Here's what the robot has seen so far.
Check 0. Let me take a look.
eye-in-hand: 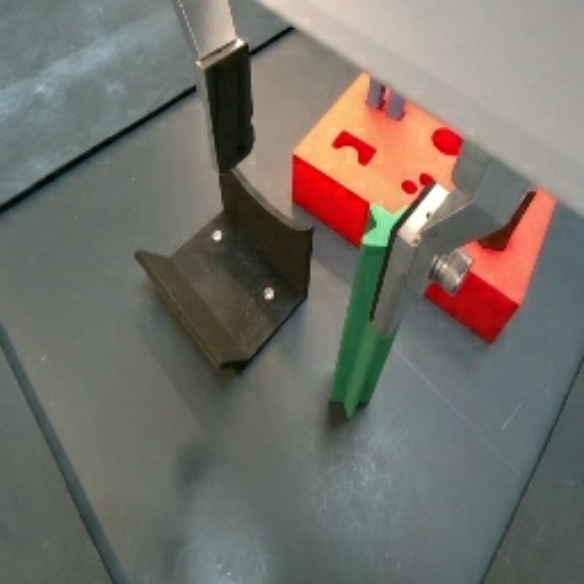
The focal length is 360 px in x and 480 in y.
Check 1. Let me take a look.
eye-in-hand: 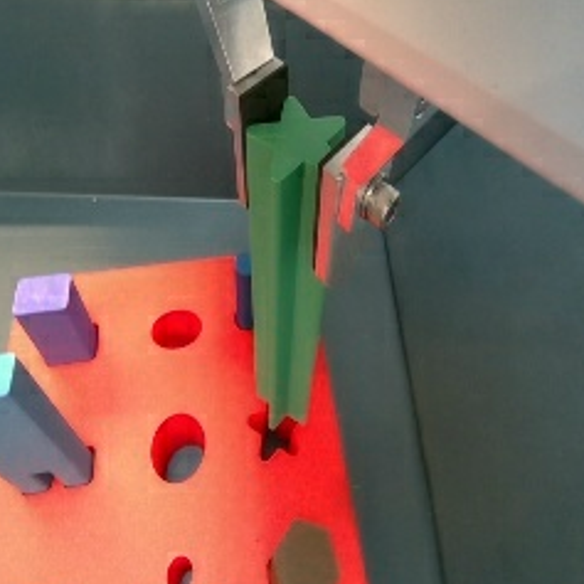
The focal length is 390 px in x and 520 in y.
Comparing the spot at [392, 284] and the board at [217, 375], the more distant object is the spot at [392, 284].
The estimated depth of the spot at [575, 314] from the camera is 264 mm.
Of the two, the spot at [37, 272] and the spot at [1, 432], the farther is the spot at [37, 272].
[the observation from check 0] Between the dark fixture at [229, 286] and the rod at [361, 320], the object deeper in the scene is the dark fixture.
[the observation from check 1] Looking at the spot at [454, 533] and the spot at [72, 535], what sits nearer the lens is the spot at [72, 535].
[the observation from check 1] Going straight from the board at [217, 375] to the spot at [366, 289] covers 172 mm.
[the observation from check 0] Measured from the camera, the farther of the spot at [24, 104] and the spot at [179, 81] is the spot at [179, 81].
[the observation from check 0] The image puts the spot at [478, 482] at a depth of 271 mm.
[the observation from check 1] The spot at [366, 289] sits 383 mm from the camera.
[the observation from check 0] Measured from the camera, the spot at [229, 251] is 357 mm away.
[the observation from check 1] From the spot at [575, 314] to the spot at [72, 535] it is 338 mm.
